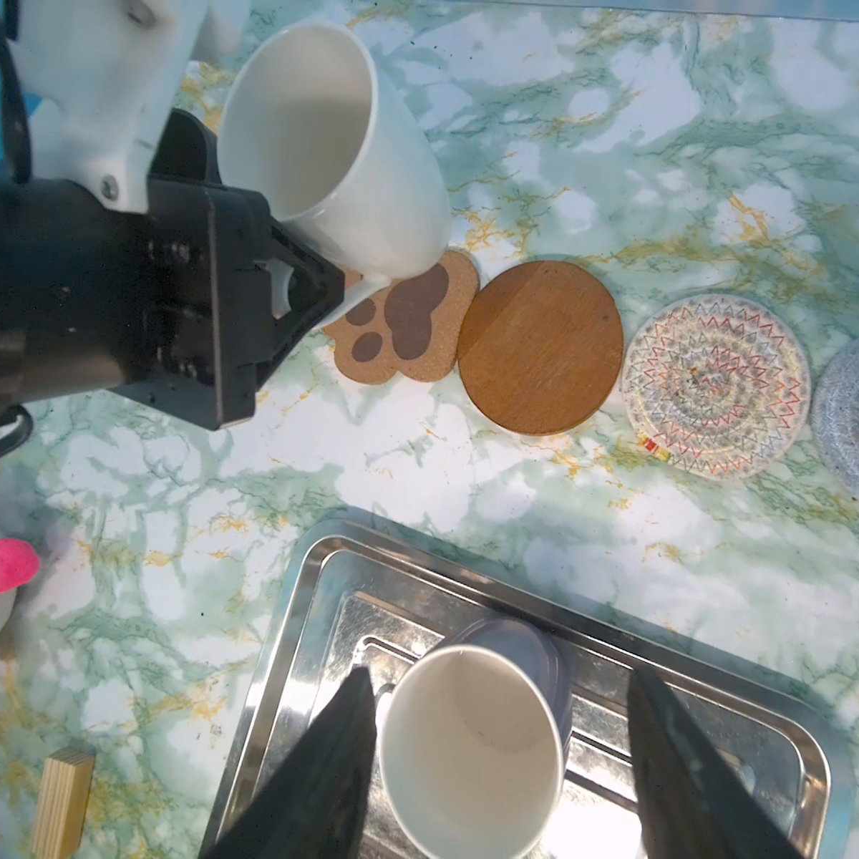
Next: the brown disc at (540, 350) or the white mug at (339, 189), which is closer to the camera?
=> the white mug
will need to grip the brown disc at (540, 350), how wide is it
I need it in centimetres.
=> 10.8 centimeters
